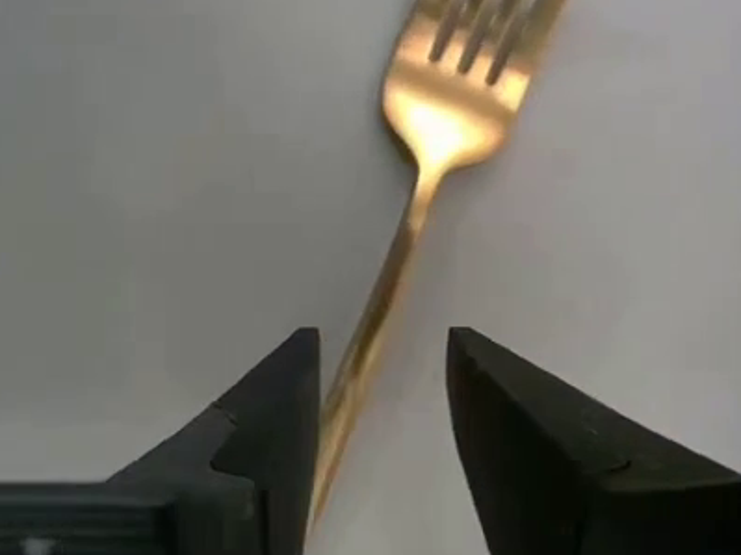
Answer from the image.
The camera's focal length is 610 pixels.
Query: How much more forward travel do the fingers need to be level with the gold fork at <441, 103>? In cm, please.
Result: The gold fork at <441, 103>: 2.3 cm.
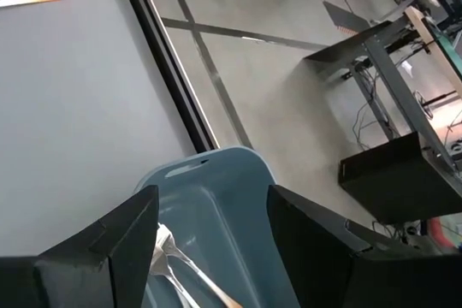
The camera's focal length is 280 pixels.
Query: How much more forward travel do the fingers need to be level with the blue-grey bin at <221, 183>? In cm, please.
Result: The blue-grey bin at <221, 183>: 16.2 cm.
